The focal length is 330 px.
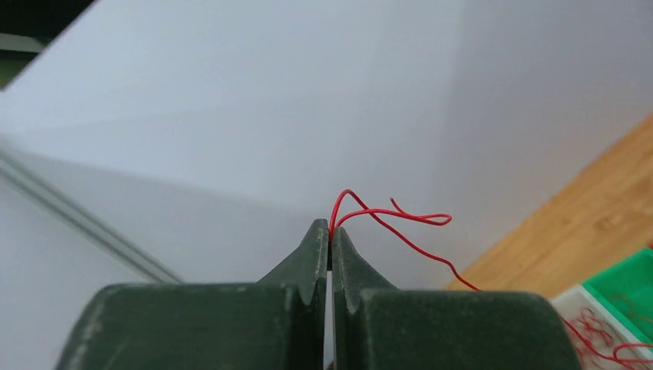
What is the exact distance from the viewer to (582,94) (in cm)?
77.0

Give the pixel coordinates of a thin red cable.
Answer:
(413, 217)

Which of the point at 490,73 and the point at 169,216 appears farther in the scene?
the point at 490,73

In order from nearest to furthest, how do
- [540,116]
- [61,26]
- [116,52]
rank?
[116,52]
[540,116]
[61,26]

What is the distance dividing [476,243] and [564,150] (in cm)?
31.3

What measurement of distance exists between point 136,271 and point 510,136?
33.80 inches

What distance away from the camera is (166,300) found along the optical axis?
34 mm

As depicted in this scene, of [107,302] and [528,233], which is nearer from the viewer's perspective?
[107,302]

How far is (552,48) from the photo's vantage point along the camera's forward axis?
0.716 m

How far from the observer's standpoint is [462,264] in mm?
866

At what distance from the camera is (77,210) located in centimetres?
59.3

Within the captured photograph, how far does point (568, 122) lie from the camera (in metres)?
0.789

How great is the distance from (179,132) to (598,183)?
941 millimetres

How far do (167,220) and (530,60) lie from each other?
834mm

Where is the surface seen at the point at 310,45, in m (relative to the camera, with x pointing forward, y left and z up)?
(0.613, 0.040, 0.265)

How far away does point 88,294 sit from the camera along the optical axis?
633 mm

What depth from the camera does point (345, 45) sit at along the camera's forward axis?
626mm

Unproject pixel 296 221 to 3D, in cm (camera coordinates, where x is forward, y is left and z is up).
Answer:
(72.6, 7.9, -7.2)
